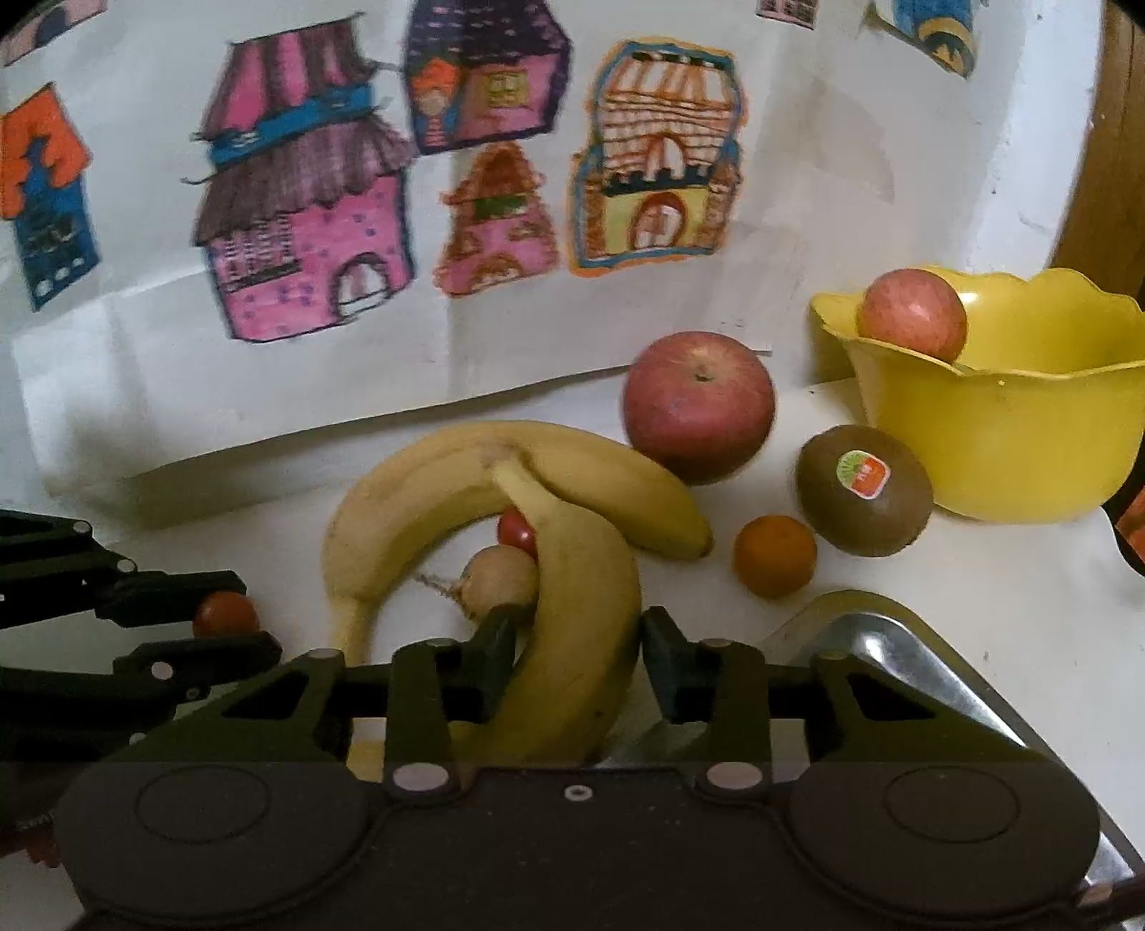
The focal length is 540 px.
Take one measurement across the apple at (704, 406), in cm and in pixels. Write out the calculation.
True size: about 6.5 cm
Endpoints: (635, 361), (761, 444)
Size in pixels = sqrt((761 - 635)^2 + (444 - 361)^2) = 151 px
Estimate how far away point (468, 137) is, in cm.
15.1
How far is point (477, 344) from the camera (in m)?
0.21
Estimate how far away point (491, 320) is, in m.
0.20
